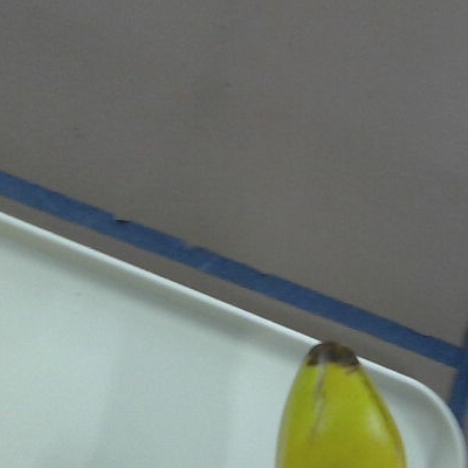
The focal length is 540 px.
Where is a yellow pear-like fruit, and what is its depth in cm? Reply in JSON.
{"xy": [342, 455], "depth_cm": 13.2}
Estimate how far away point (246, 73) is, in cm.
25.4
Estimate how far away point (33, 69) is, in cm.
23.7
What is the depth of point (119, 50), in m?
0.245
